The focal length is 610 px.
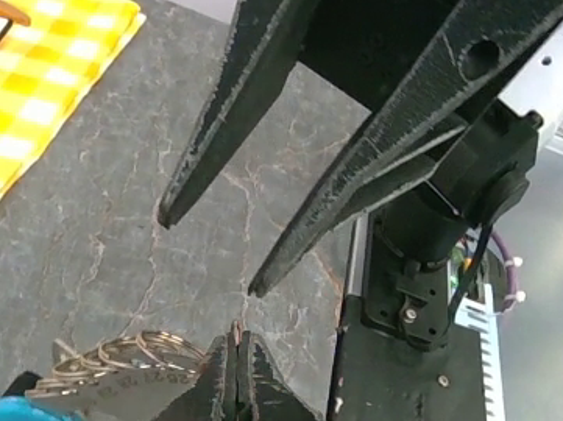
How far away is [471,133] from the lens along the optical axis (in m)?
0.416

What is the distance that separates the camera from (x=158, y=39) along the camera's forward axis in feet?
2.039

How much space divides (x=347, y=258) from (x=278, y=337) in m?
0.108

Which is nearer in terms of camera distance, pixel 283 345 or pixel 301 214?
pixel 301 214

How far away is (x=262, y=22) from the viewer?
156 millimetres

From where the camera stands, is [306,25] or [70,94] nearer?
[306,25]

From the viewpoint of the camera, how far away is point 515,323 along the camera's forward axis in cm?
50.9

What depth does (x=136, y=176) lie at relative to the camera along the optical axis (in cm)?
47.9

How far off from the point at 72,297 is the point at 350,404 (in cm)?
19.6

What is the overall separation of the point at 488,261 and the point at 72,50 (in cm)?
41.7

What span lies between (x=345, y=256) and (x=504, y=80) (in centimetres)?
34.5

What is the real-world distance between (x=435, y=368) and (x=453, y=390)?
1.9 cm

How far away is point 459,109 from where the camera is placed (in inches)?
6.95

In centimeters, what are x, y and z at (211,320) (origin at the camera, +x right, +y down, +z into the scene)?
(-4.8, 7.5, 40.9)

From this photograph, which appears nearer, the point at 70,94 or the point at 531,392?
the point at 531,392

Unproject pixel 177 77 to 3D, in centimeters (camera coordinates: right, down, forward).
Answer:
(-10.0, -12.6, 59.0)

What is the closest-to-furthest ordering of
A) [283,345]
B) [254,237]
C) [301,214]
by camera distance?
[301,214]
[283,345]
[254,237]

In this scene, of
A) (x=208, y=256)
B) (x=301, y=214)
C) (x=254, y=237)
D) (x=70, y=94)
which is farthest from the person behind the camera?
(x=70, y=94)

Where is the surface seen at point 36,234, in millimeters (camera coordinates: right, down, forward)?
(-167, 16, 409)

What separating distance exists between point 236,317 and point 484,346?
201mm

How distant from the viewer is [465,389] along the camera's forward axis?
0.439 meters

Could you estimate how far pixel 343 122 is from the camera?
63.2 cm

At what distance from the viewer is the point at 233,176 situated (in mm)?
517
